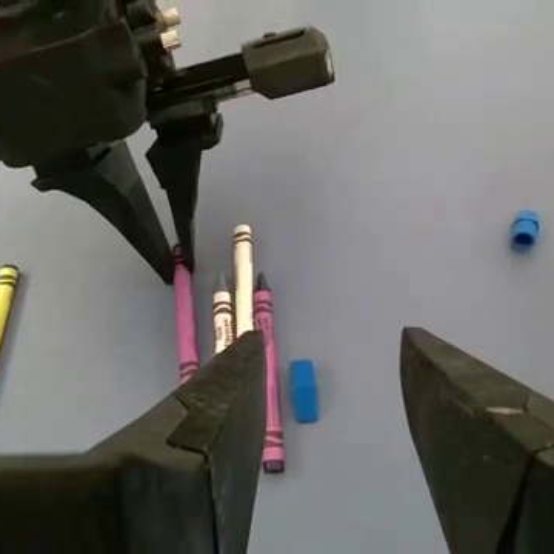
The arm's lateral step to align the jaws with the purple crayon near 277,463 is 1.3 cm left.
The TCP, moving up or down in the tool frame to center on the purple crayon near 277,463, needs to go 7.8 cm down.
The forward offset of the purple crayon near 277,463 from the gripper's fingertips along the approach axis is 5.6 cm.
